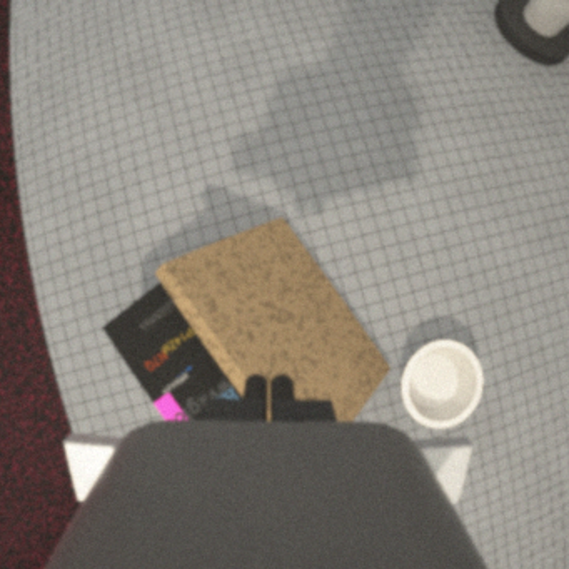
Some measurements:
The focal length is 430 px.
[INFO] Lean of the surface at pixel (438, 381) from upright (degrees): 90
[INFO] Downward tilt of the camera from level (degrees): 85
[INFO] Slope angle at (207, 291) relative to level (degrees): 48
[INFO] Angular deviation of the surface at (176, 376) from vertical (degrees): 90
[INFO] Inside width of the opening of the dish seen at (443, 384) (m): 0.055
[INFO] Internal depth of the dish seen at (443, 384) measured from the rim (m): 0.021
